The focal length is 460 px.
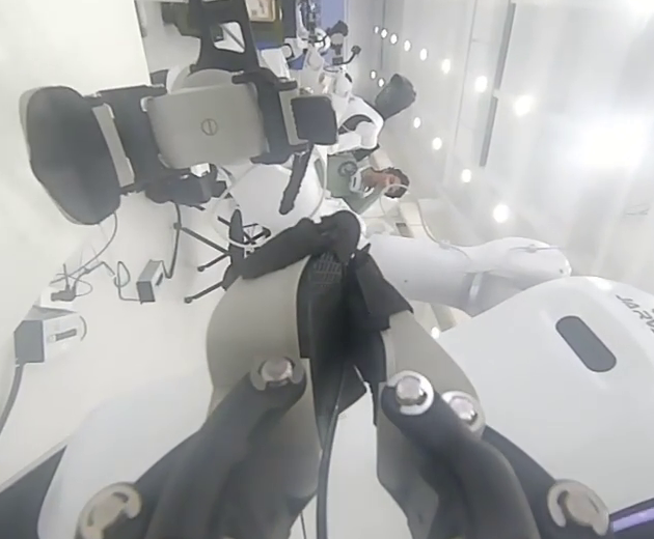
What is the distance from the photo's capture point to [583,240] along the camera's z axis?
14.199 ft

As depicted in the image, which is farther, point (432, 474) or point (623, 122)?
point (623, 122)

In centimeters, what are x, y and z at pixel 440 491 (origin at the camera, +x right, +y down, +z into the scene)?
(1.9, 3.7, 7.6)

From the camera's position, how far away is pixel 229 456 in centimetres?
7.6

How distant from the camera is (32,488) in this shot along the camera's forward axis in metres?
0.54

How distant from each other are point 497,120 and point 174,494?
6.07 m

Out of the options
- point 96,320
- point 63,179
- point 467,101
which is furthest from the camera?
point 467,101

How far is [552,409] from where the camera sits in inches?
14.20

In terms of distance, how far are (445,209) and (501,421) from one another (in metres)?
5.99

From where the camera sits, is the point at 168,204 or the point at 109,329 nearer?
the point at 109,329

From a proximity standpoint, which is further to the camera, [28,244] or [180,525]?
[28,244]

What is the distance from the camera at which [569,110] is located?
14.606 feet

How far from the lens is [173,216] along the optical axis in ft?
10.12

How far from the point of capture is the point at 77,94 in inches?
8.62

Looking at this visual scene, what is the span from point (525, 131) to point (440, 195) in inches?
59.24

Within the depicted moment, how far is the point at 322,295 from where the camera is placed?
0.400 ft

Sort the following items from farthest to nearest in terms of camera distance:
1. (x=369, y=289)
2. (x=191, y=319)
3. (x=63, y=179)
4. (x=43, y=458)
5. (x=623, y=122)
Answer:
1. (x=623, y=122)
2. (x=191, y=319)
3. (x=43, y=458)
4. (x=63, y=179)
5. (x=369, y=289)

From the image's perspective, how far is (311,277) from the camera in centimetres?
12.2

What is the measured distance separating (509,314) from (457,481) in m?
0.42

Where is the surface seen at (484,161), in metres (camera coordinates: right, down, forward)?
(2.020, -1.372, 5.754)

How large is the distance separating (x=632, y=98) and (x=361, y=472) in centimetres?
462.0

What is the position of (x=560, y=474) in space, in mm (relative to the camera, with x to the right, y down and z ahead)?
(175, 153, 332)

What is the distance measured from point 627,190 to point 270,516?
4.69 metres
